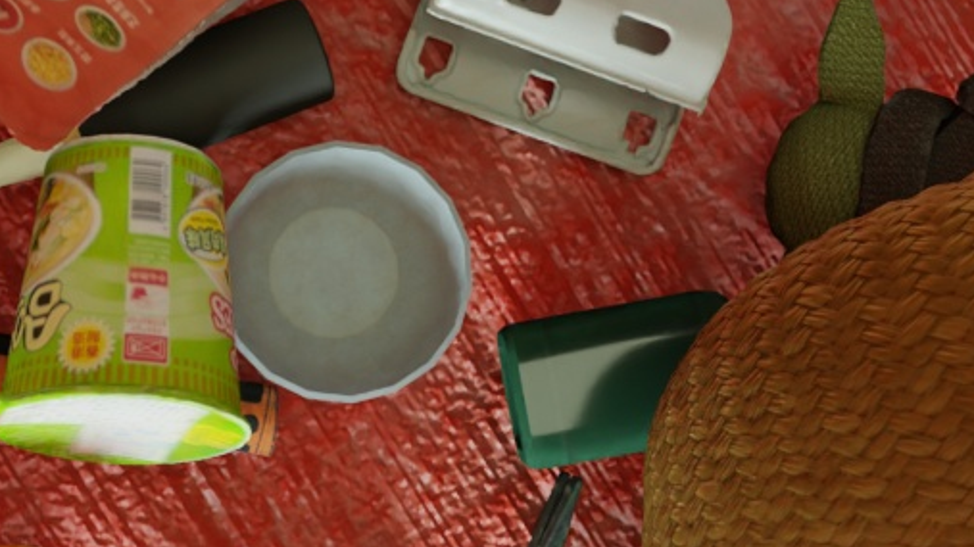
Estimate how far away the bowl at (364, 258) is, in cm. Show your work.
Endpoints: (349, 142), (349, 404)
Physical size: about 10.9 cm
Apparent size = 404 - 142 = 262 px
Focal length: about 1760 px
Depth = focal length * physical size / apparent size = 1760 * 10.9 / 262 = 73.2 cm
